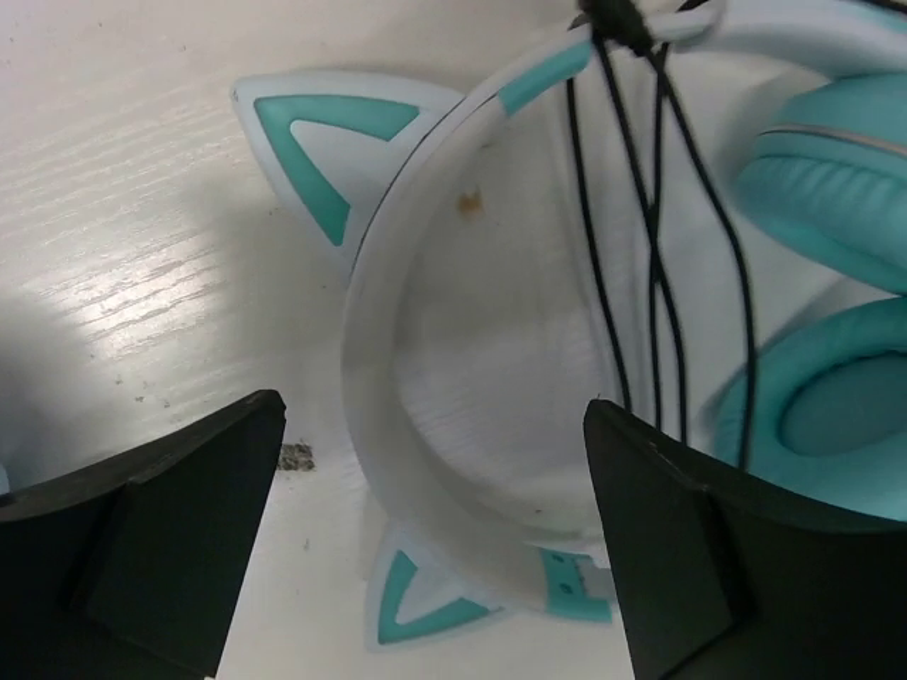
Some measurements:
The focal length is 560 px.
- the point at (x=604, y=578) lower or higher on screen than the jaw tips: Lower.
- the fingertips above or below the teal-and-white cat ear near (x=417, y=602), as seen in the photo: Above.
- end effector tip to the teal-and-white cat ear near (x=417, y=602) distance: 0.070 m.
